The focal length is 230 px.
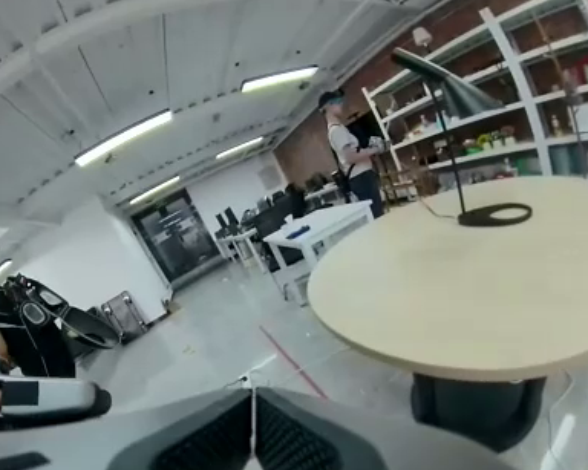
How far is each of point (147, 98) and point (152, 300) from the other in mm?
3406

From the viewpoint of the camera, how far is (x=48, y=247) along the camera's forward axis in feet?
9.206

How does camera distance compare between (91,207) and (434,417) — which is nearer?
(434,417)

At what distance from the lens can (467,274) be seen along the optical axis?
0.406m

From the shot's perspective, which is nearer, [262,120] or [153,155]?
[153,155]

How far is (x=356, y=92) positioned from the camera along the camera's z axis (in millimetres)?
4086

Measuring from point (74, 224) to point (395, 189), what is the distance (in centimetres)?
562.6

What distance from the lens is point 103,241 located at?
3.401 meters

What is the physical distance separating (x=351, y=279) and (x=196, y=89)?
3.360m

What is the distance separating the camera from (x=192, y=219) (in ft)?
16.057

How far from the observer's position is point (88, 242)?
3.243 m

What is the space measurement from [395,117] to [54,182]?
4.925 m

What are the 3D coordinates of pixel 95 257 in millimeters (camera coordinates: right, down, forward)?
(-3614, 290, 3289)

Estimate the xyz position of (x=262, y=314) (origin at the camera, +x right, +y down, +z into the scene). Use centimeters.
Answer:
(-32.3, 84.2, 231.5)

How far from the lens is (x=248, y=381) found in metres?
1.357

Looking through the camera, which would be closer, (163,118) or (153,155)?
(163,118)

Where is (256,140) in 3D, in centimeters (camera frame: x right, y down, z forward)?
(-81.0, -219.4, 515.9)

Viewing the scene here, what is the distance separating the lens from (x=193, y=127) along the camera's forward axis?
12.284 feet

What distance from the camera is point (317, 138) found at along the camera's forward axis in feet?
17.739

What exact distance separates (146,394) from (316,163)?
18.637 feet

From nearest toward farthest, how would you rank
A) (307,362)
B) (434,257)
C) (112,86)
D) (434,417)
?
(434,257)
(434,417)
(307,362)
(112,86)

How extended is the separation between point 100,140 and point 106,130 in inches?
5.68

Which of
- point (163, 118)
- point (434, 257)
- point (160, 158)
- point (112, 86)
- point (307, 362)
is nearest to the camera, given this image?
point (434, 257)
